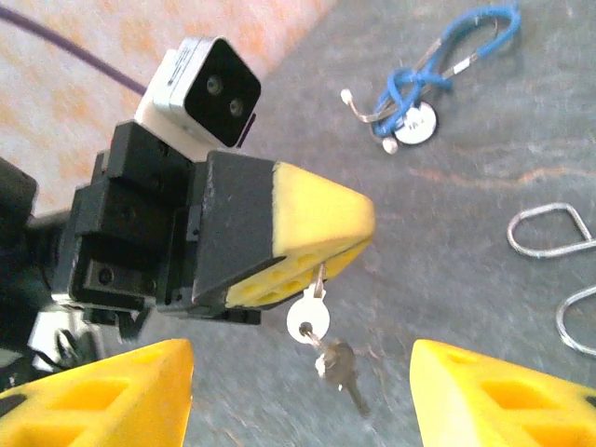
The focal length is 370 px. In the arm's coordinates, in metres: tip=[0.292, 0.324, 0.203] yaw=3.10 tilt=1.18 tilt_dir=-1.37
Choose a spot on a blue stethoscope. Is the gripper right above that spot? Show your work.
Blue stethoscope: at (404, 120)
Going straight down, the gripper lands at: (459, 437)
Error right in the picture: about 0.022 m (measured in the arm's xy plane; from this camera angle, the point appears left of the landing spot)
Error up in the picture: about 0.265 m
Picture right, in the arm's axes = (cos(yaw), sin(yaw)) = (cos(3.10), sin(3.10)) = (-0.999, 0.042)
Picture up, in the arm's axes = (-sin(yaw), cos(yaw)) = (-0.042, -0.999)
Move = error right * picture right + error up * picture up = 0.022 * (-0.999, 0.042) + 0.265 * (-0.042, -0.999) = (-0.033, -0.264) m
Goal = tip + move = (0.292, 0.324) + (-0.033, -0.264) = (0.259, 0.060) m
Length of the move = sqrt((-0.033)^2 + (-0.264)^2) = 0.266 m
Lined up (within 0.02 m)? 0.266 >= 0.02, so no
